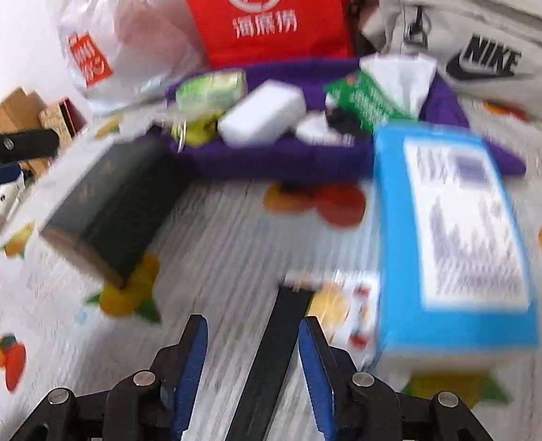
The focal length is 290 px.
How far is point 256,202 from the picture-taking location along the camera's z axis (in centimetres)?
24.8

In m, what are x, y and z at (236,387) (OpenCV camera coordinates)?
(-0.020, 0.099, 0.153)

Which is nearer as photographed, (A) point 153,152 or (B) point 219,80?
(A) point 153,152

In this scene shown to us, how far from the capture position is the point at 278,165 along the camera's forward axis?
0.790ft

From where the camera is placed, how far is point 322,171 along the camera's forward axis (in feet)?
0.773

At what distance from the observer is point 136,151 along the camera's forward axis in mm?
230

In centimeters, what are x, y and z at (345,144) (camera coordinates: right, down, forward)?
(5.9, -6.1, 22.1)

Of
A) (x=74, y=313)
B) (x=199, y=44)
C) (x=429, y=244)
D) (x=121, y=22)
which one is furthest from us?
(x=199, y=44)

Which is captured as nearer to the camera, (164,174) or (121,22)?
(164,174)

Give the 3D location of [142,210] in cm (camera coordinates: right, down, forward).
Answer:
(-10.4, -1.0, 22.2)

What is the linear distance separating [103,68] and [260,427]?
510mm

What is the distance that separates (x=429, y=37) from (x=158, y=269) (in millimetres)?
419

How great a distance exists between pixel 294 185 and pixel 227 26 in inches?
12.00

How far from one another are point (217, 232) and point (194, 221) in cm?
2.9

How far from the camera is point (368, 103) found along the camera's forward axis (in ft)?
0.891

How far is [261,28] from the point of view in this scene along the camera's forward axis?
0.362 m

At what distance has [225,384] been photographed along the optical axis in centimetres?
15.5

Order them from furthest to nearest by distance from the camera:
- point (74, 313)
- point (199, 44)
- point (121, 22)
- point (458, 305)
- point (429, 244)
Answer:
point (199, 44) > point (121, 22) > point (74, 313) > point (429, 244) > point (458, 305)

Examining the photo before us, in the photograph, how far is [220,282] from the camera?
0.670ft

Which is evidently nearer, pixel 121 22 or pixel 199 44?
pixel 121 22

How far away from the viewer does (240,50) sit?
401 mm

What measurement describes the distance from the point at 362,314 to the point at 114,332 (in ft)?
0.593

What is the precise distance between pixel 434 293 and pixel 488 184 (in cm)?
8.9
